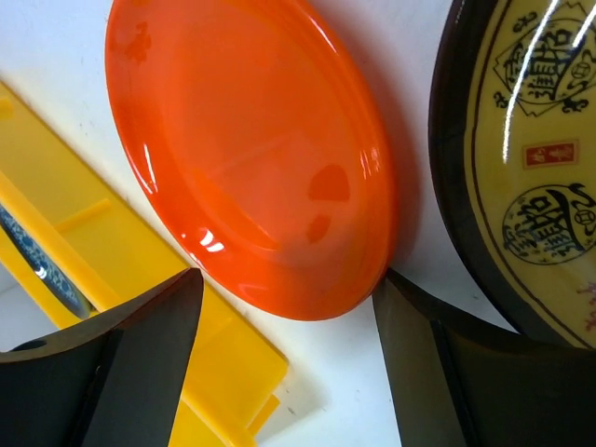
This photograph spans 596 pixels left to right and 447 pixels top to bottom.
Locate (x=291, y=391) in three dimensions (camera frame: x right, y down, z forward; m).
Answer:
(-0.006, 0.118, 0.261)

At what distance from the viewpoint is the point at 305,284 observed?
0.541 feet

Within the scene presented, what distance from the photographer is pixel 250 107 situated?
0.455 feet

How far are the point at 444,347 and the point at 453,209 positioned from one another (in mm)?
39

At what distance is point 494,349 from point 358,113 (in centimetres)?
7.3

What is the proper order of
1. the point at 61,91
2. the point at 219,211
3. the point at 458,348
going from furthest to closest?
the point at 61,91
the point at 219,211
the point at 458,348

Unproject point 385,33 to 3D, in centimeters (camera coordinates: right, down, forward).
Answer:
(2.4, -5.3, 10.1)

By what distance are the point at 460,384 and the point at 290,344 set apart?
0.17 m

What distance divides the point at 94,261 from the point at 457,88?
0.733 ft

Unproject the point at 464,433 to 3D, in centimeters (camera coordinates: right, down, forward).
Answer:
(3.1, 3.9, 6.9)

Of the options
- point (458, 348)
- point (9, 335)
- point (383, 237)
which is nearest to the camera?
point (458, 348)

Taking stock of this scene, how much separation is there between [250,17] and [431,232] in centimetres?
9.2

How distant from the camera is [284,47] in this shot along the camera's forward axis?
0.12 m

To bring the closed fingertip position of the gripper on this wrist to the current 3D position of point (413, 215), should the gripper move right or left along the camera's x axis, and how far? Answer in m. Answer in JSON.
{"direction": "right", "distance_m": 0.044}

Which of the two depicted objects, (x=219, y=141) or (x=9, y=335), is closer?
(x=219, y=141)

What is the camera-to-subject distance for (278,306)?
0.18 meters

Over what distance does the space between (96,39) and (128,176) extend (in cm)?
8.7

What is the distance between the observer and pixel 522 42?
0.254 feet

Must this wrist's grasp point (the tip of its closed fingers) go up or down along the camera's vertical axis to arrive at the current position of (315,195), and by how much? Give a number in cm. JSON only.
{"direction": "up", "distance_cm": 3.1}

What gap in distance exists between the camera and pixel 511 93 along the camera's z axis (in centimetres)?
8.3

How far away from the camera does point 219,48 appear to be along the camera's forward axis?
133mm

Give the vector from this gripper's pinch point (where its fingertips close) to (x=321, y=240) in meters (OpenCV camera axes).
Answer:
(0.014, -0.013, 0.000)

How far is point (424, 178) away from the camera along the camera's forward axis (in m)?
0.12

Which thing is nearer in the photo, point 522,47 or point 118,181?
point 522,47

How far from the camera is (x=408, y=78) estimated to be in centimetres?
10.4

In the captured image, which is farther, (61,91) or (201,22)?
(61,91)

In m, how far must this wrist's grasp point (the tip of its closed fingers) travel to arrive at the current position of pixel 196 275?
0.04
